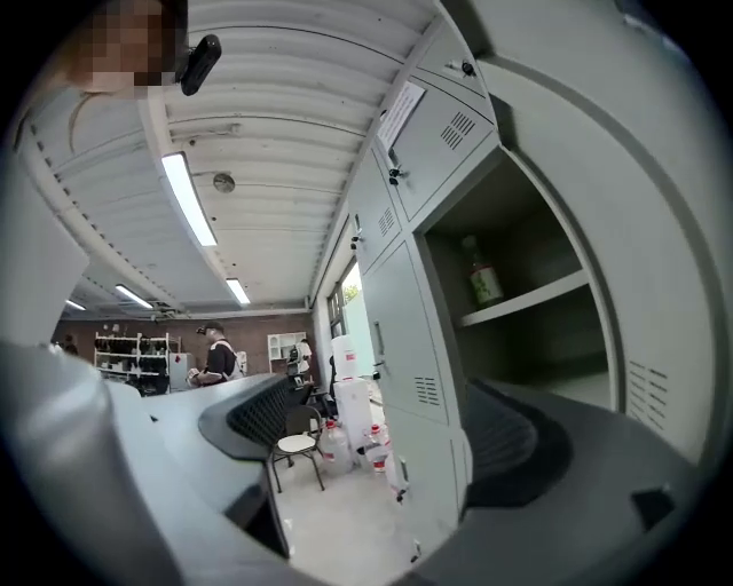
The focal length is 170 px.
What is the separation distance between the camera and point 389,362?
1.563ft

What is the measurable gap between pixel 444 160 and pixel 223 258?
3325 mm

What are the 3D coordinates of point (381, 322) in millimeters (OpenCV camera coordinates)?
(38, 85, 515)

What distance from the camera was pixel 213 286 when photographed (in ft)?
9.510

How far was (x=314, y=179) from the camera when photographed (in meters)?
1.620

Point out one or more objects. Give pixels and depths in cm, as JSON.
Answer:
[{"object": "bottle", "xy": [480, 271], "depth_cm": 37.8}]

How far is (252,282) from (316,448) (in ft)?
10.914

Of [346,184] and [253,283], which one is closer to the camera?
[346,184]

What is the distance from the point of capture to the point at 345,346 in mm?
1742

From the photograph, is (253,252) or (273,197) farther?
(253,252)

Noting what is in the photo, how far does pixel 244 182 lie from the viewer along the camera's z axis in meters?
1.381

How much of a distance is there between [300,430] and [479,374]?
1842mm

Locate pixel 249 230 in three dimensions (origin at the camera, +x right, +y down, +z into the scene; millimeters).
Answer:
(-1653, -875, 2025)

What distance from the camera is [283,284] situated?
374.5cm

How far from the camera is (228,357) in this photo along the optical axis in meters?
1.371

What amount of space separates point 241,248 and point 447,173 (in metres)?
2.987

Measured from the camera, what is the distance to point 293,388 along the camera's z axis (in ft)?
5.179

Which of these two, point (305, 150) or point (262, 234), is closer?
point (305, 150)
